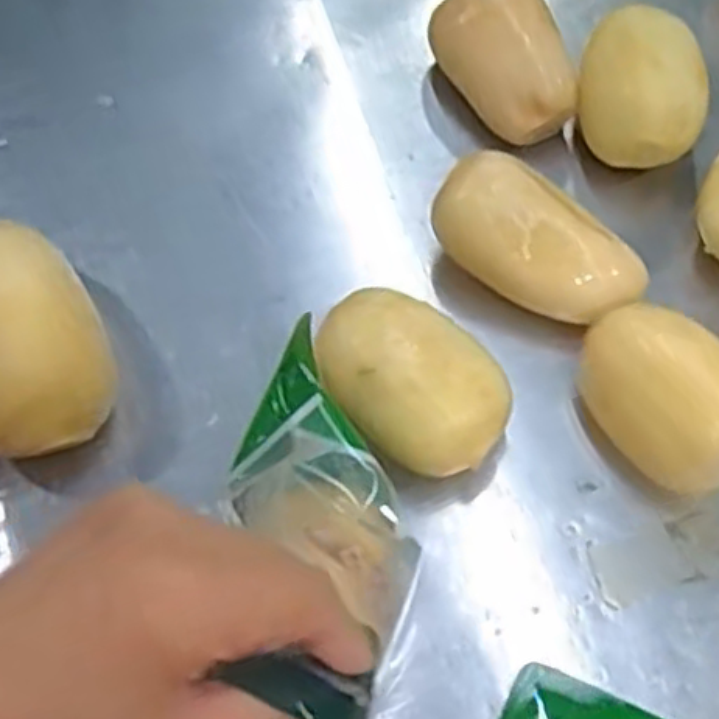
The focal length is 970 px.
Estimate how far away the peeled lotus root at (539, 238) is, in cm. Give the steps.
Edge pixels: (459, 159), (636, 301)
Actual size ≈ 13.8 cm
Size in the image = √((636 - 459)² + (301 - 159)²) = 227 px
Distance = focal length × actual size / size in the image = 970 × 13.8 / 227 = 59.0 cm
